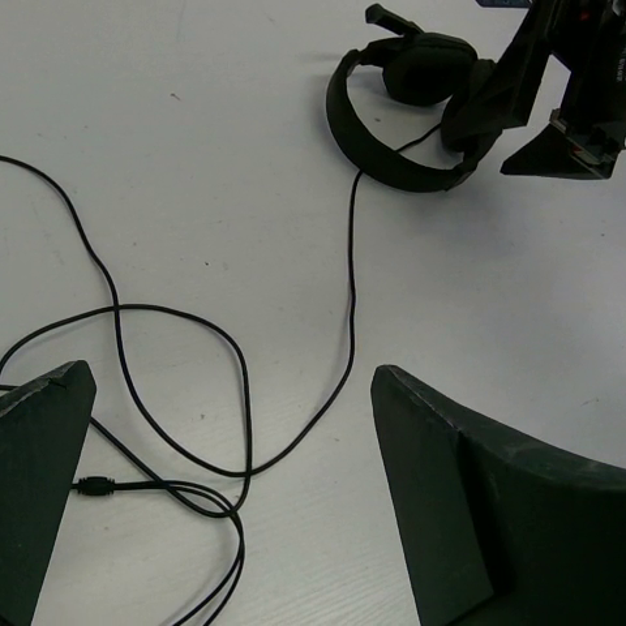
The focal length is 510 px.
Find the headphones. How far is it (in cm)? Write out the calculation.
Position in the image: (431, 68)
Edge pixels: (338, 68), (489, 146)
Size in pixels = √((489 - 338)² + (146 - 68)²) = 170 px
True size ≈ 16.0 cm
Depth = focal length × true size / size in pixels = 510 × 16.0 / 170 = 48.0 cm
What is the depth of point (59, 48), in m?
0.448
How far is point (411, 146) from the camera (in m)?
0.516
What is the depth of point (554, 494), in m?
0.060
